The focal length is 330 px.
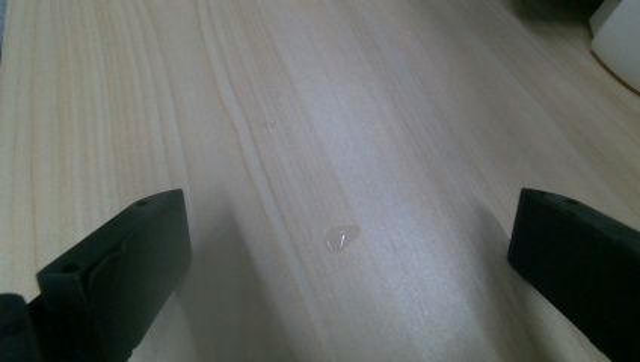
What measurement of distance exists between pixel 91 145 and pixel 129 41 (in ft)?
0.172

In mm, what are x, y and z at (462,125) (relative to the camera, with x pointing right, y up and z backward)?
(52, 20, -118)

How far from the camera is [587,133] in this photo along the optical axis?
0.380ft

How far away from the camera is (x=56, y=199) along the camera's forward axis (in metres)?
0.105

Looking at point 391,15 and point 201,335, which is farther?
point 391,15

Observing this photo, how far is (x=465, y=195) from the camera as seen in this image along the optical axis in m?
0.106

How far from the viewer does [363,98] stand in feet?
0.407

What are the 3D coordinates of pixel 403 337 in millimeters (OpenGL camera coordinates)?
(22, -42, -87)

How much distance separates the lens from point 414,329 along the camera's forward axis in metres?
0.088

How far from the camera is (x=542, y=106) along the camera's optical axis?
0.400 ft

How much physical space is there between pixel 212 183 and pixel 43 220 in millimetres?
53

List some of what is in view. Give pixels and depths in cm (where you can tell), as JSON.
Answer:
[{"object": "small water drop", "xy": [341, 239]}, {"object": "wooden table", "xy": [227, 113], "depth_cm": 12.1}]

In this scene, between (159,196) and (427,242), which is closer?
(159,196)

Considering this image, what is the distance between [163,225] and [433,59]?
0.117 m

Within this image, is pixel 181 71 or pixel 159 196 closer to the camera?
pixel 159 196

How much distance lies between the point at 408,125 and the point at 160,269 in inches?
3.56

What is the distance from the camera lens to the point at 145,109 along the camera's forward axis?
0.122 metres

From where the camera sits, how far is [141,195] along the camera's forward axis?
0.106 m
